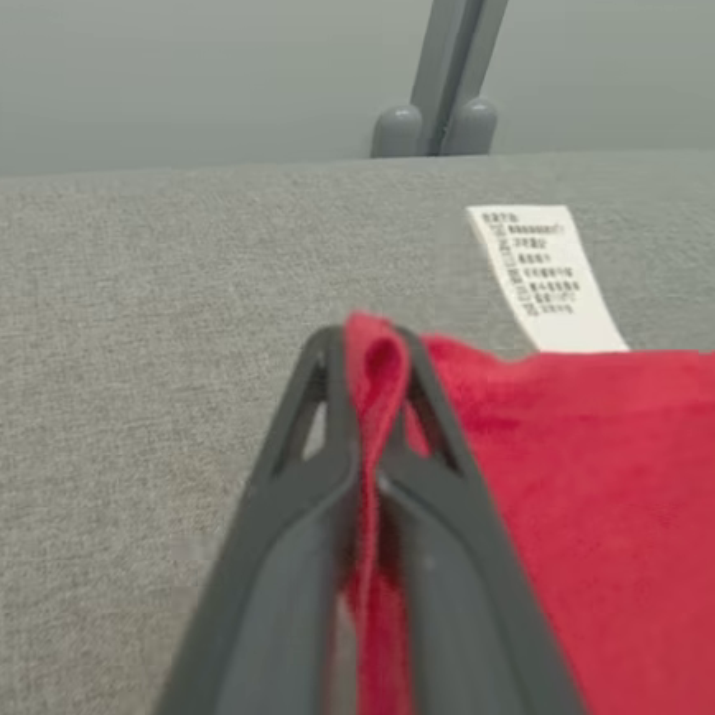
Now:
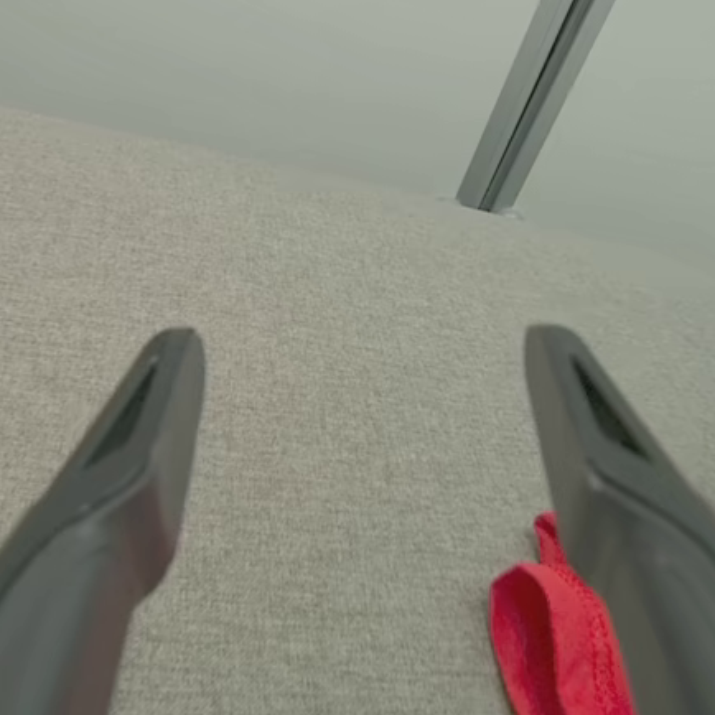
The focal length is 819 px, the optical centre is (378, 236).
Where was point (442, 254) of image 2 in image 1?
[458, 286]
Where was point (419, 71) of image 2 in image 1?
out of view
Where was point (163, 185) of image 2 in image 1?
[16, 293]
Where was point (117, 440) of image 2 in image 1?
on the gripper
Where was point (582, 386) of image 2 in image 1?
on the gripper
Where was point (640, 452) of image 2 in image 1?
on the gripper
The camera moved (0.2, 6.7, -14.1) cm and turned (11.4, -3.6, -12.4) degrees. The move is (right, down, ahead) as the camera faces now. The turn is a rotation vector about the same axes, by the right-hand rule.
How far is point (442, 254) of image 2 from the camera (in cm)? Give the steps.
Same point in image 1: (458, 286)
Lens distortion: small
Corrected for the turn = (458, 286) rotated by (-11.4, 3.6, 12.4) degrees = (483, 476)
Disparity in y = 476 - 254 = 222 px
Pixels from centre = 476 - 236 = 240 px
Depth = (focal length × move down - pixels from centre × move ahead) / disparity = (819 × 6.7 - 240 × (-14.1)) / 222 = (5487.3 - (-3384)) / 222 = 8871.3 / 222 = 40.0 cm
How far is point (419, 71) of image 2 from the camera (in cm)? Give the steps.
Same point in image 1: out of view, so can't triangulate
Estimated depth ≈ 71.0 cm
